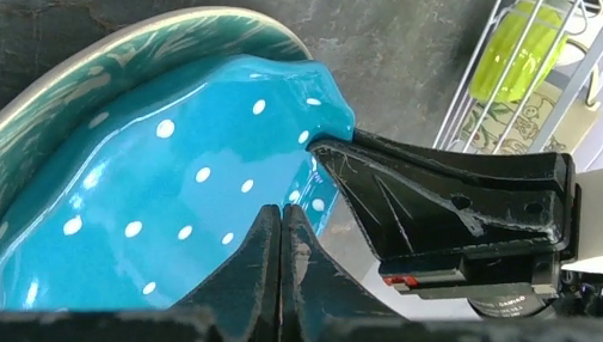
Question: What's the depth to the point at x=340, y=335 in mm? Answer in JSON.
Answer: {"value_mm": 33}

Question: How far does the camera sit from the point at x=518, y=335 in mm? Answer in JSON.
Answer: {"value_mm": 33}

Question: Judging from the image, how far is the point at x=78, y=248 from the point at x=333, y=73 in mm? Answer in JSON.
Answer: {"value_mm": 196}

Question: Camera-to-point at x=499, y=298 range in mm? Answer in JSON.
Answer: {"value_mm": 273}

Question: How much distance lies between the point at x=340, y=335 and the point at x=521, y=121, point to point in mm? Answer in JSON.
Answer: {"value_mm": 558}

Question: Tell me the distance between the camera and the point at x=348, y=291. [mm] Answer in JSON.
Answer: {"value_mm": 85}

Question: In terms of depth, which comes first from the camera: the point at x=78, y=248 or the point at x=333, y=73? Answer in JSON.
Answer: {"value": "point at x=78, y=248"}

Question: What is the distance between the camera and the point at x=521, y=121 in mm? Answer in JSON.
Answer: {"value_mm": 540}

